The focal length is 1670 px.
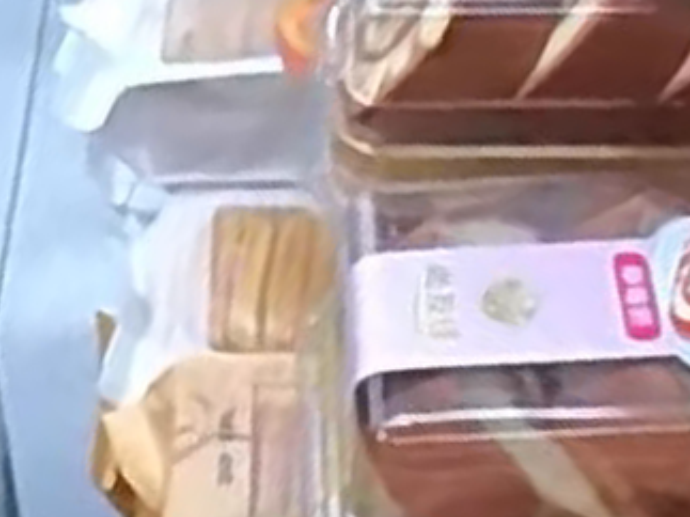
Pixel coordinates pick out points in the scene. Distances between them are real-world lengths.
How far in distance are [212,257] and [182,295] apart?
1.16 inches

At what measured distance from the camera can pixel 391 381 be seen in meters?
0.384

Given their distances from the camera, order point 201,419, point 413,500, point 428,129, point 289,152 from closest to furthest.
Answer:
point 413,500 < point 428,129 < point 201,419 < point 289,152

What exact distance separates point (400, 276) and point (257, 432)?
0.378 meters

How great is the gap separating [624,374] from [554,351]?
0.017m

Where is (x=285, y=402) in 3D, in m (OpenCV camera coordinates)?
(-0.028, 0.067, 0.782)

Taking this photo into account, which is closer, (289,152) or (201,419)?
(201,419)

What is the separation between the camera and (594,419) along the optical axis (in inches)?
14.88

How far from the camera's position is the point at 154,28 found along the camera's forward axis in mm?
867

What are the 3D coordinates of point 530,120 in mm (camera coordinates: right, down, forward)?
(53, -40, 482)

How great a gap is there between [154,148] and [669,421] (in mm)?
521

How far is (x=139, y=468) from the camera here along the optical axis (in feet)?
2.580

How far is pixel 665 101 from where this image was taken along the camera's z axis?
1.569 ft

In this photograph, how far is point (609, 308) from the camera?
0.387 metres

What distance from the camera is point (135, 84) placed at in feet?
2.794

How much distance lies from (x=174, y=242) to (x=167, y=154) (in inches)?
1.82

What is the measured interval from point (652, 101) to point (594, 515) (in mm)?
138

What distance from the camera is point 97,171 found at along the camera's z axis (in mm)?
1853

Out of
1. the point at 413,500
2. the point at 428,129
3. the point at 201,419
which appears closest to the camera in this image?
the point at 413,500

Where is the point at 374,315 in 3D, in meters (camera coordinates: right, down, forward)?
(0.007, 0.013, 0.395)

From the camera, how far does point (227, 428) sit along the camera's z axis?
0.765 metres

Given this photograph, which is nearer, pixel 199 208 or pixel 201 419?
pixel 201 419

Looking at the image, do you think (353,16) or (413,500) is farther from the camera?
(353,16)
